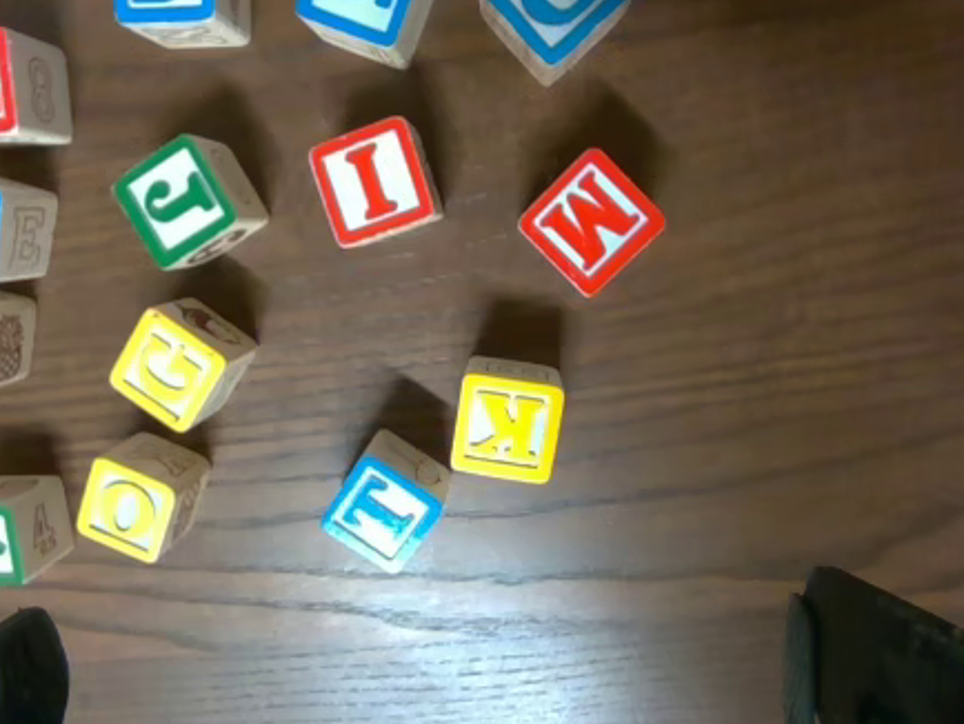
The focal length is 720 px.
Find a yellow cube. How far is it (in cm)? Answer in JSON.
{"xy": [511, 391], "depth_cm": 21.2}
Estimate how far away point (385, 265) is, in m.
0.24
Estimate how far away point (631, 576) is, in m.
0.25
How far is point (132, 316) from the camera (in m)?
0.26
